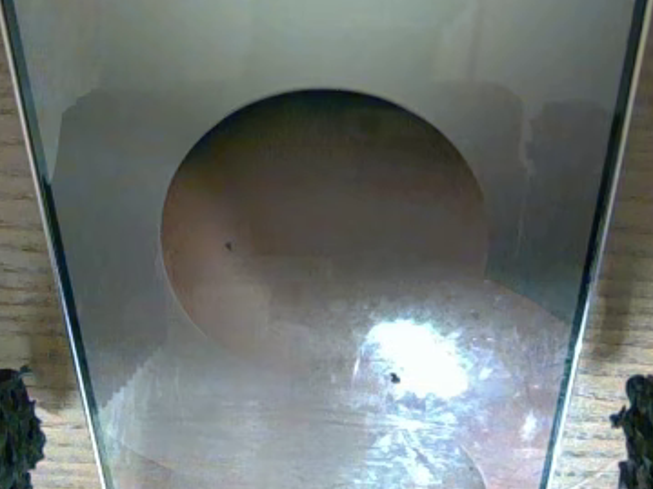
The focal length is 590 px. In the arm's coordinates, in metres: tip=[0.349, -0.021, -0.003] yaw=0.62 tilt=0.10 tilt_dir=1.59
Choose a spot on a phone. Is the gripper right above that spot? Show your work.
Phone: at (324, 51)
Spot straight below the gripper: (335, 388)
Gap right in the picture: about -0.002 m
Gap up in the picture: about 0.056 m
Picture right, in the arm's axes = (cos(yaw), sin(yaw)) = (cos(0.62), sin(0.62)) = (0.814, 0.581)
Picture up, in the arm's axes = (-sin(yaw), cos(yaw)) = (-0.581, 0.814)
Move = gap right * picture right + gap up * picture up = -0.002 * (0.814, 0.581) + 0.056 * (-0.581, 0.814) = (-0.034, 0.044) m
Goal = tip + move = (0.349, -0.021) + (-0.034, 0.044) = (0.315, 0.023) m
Length of the move = sqrt((-0.034)^2 + 0.044^2) = 0.056 m
Lined up (within 0.02 m)? 0.056 >= 0.02, so no
